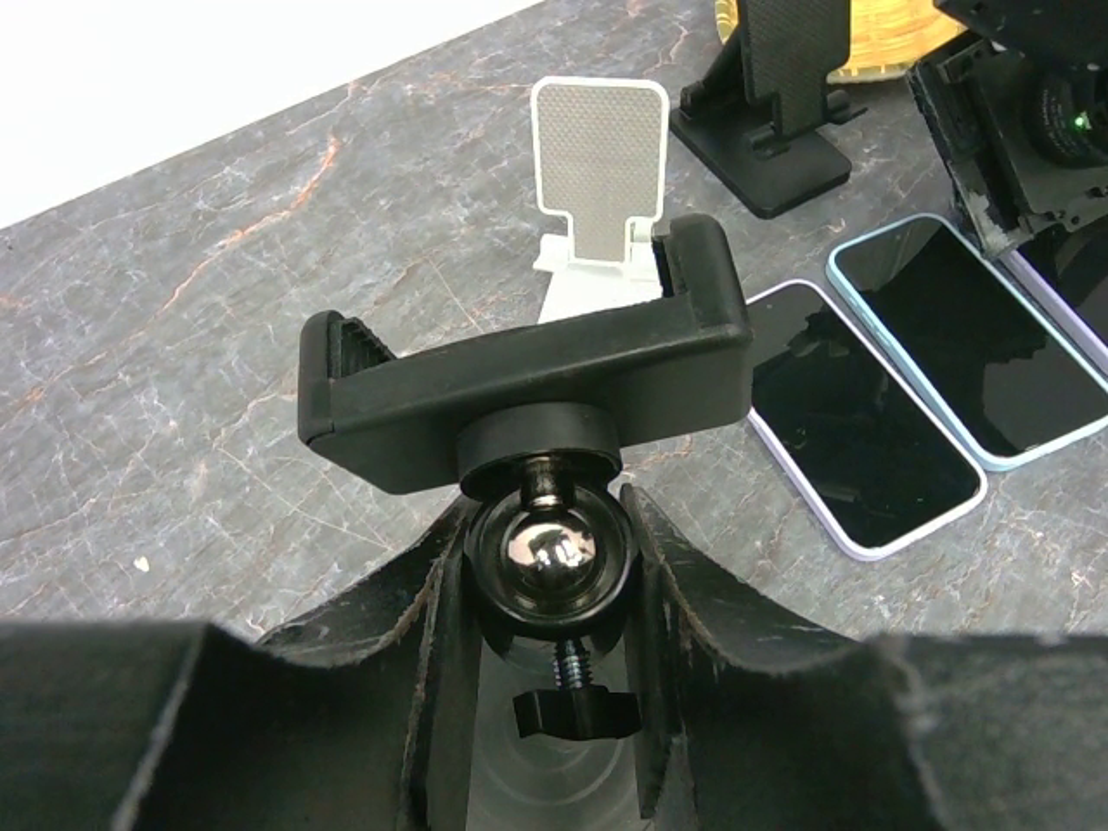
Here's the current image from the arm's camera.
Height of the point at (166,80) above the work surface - 3.6 cm
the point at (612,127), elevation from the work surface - 10.5 cm
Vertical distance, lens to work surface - 31.9 cm
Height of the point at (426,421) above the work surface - 23.1 cm
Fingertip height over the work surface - 18.1 cm
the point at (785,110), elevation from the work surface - 5.7 cm
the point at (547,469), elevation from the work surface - 22.5 cm
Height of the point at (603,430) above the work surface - 22.5 cm
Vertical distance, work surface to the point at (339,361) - 23.3 cm
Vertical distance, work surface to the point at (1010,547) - 0.0 cm
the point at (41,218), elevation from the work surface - 0.0 cm
